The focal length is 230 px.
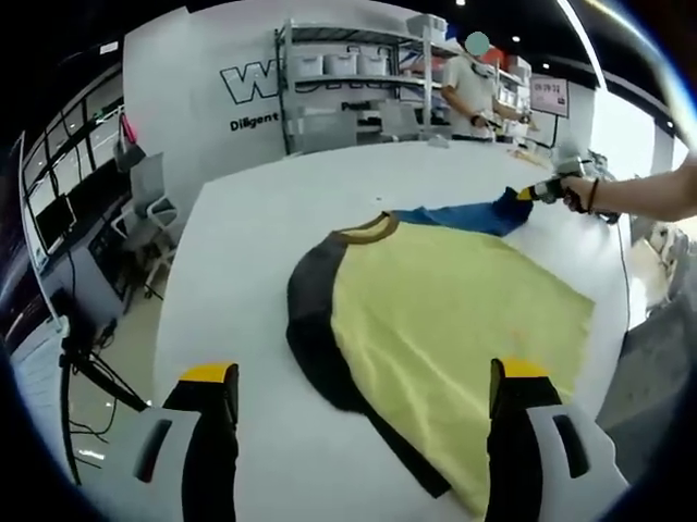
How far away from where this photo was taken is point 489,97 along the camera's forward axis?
112.3 centimetres

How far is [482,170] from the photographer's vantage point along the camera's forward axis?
2.411 ft

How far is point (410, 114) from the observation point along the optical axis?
209.9 centimetres

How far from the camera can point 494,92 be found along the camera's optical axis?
1.120 meters

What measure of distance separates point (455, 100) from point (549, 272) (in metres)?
1.452

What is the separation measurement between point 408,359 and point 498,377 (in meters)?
0.147

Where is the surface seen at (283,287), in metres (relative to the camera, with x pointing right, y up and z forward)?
(-0.098, -0.037, 0.314)

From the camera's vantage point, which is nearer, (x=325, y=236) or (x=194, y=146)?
(x=325, y=236)

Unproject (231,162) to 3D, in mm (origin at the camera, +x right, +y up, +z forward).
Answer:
(-1301, 1051, 2054)

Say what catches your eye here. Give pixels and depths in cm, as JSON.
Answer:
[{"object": "white table", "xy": [251, 218], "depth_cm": 48.7}]

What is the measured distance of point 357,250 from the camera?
1.200ft

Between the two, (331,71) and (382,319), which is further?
(331,71)

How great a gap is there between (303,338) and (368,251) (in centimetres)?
18.3

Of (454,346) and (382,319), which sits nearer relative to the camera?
(454,346)

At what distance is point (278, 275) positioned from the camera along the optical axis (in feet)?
1.093

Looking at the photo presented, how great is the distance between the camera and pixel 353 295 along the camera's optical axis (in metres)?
0.295

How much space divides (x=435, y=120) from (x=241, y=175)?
8.365ft

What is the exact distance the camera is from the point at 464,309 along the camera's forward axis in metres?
0.263
